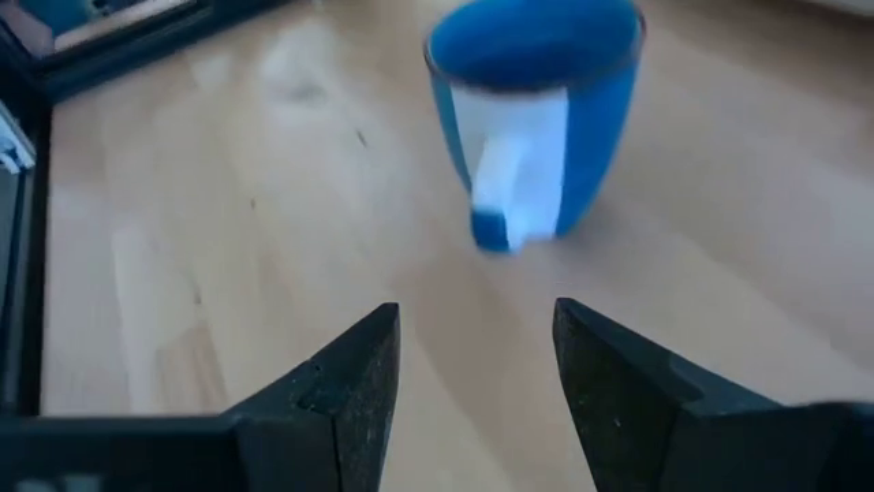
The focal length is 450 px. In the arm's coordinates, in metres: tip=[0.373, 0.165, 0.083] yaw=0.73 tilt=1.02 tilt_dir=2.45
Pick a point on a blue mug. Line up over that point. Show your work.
Blue mug: at (533, 59)
Going straight down, the gripper lands at: (519, 428)
Offset right in the image ≈ 0.029 m
Offset up in the image ≈ 0.147 m
Image right, in the arm's axes = (cos(yaw), sin(yaw)) = (cos(0.73), sin(0.73)) = (0.745, 0.667)
Image up, in the arm's axes = (-sin(yaw), cos(yaw)) = (-0.667, 0.745)
Move = offset right * image right + offset up * image up = 0.029 * (0.745, 0.667) + 0.147 * (-0.667, 0.745) = (-0.076, 0.129) m
Goal = tip + move = (0.373, 0.165) + (-0.076, 0.129) = (0.297, 0.294) m
Length of the move = sqrt((-0.076)^2 + 0.129^2) = 0.150 m
Lined up already (within 0.02 m)? 0.150 >= 0.02, so no
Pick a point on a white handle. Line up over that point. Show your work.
White handle: at (508, 145)
Going straight down, the gripper lands at: (519, 428)
Offset right in the image ≈ 0.012 m (measured in the arm's xy plane; from this camera angle, the point appears left of the landing spot)
Offset up in the image ≈ 0.085 m
Image right, in the arm's axes = (cos(yaw), sin(yaw)) = (cos(0.73), sin(0.73)) = (0.745, 0.667)
Image up, in the arm's axes = (-sin(yaw), cos(yaw)) = (-0.667, 0.745)
Move = offset right * image right + offset up * image up = 0.012 * (0.745, 0.667) + 0.085 * (-0.667, 0.745) = (-0.048, 0.071) m
Goal = tip + move = (0.373, 0.165) + (-0.048, 0.071) = (0.325, 0.236) m
Length of the move = sqrt((-0.048)^2 + 0.071^2) = 0.086 m
Lined up already (within 0.02 m)? 0.086 >= 0.02, so no
